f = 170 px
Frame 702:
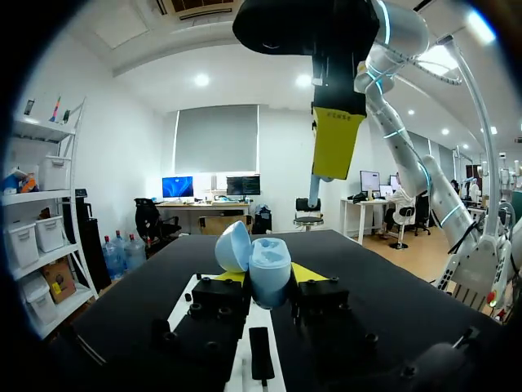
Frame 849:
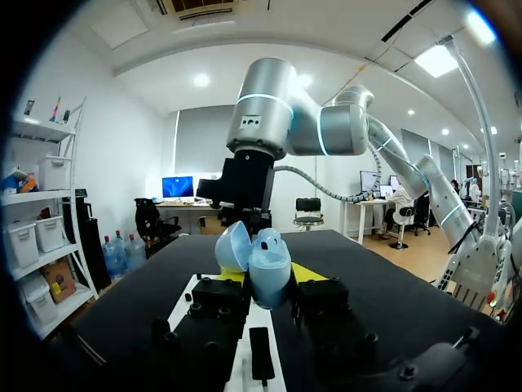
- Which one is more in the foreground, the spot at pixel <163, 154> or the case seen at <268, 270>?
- The case seen at <268, 270>.
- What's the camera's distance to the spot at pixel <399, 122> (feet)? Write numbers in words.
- Nine feet.
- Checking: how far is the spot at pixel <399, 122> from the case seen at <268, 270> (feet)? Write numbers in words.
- Fourteen feet.
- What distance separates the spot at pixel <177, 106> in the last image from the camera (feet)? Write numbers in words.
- Eight feet.
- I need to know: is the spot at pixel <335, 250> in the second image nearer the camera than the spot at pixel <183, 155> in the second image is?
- Yes.
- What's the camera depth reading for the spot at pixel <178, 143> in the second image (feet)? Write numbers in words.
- Nine feet.
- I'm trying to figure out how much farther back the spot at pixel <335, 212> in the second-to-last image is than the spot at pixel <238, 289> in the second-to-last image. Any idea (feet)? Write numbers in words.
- Nine feet.
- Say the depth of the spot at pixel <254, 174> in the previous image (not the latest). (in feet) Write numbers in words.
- Nine feet.
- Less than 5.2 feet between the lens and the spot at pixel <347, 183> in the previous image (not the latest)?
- No.
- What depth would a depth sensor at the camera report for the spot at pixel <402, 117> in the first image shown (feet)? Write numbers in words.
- Eight feet.
